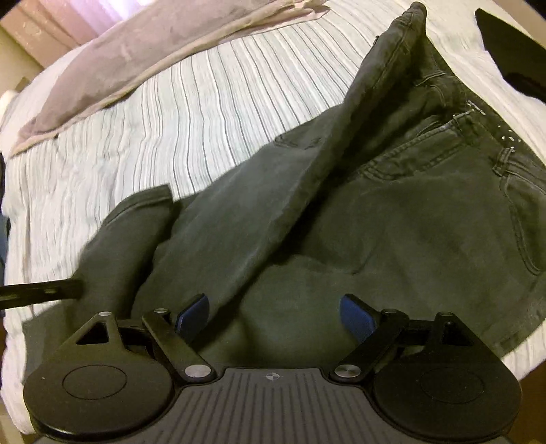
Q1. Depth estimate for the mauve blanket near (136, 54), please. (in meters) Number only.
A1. 0.386

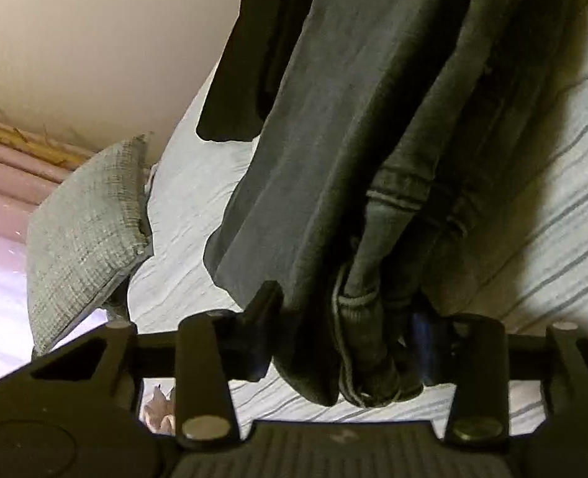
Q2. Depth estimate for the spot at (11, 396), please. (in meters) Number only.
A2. 0.067

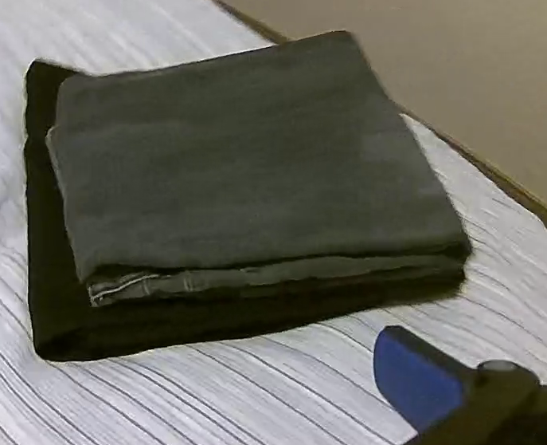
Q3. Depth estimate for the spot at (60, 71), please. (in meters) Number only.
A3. 0.483

